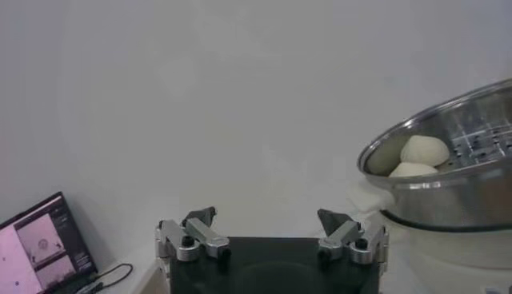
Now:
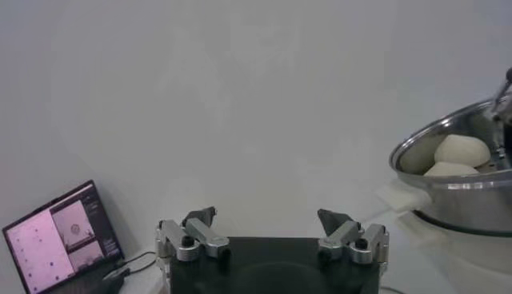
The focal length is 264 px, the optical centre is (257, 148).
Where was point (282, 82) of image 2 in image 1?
[255, 87]
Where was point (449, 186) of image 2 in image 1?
[410, 186]
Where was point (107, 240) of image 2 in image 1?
[79, 254]
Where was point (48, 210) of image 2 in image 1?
[12, 226]
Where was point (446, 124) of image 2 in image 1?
[409, 126]
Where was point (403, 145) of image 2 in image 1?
[370, 147]
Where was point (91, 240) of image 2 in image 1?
[61, 255]
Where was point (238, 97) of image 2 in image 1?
[211, 102]
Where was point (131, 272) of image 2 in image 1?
[104, 285]
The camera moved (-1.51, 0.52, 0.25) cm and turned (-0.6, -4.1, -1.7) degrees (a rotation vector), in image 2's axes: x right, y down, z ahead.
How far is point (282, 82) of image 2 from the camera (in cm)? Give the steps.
Same point in image 1: (255, 87)
Lens distortion: small
With the camera's turn undone = (255, 87) rotated by (0.6, 4.1, 1.7) degrees = (276, 84)
Disparity in x = 276 − 282 = -6 px, too small to triangulate
Depth by eye ≈ 68.5 cm
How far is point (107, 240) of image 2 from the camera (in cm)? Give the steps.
Same point in image 1: (79, 254)
Lens distortion: small
With the camera's turn undone = (79, 254) rotated by (0.6, 4.1, 1.7) degrees = (103, 241)
Disparity in x = 103 − 107 = -4 px, too small to triangulate
Depth by eye ≈ 78.0 cm
